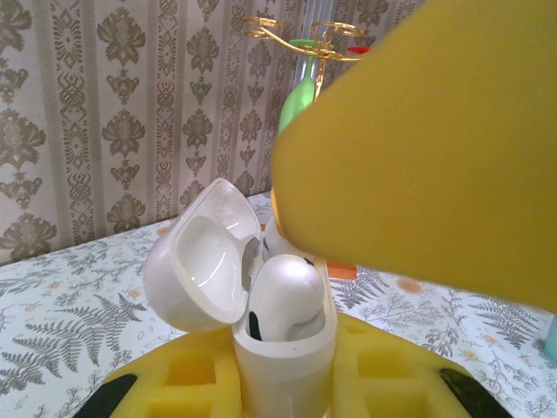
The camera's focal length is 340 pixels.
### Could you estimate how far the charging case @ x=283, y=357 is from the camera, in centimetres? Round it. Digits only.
6

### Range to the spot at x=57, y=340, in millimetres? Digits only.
347

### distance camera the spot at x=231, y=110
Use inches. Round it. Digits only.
27

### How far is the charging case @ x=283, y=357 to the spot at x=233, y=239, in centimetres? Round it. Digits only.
3

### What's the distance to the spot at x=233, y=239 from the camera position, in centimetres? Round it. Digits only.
8

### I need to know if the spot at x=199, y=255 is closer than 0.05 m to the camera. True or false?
False.

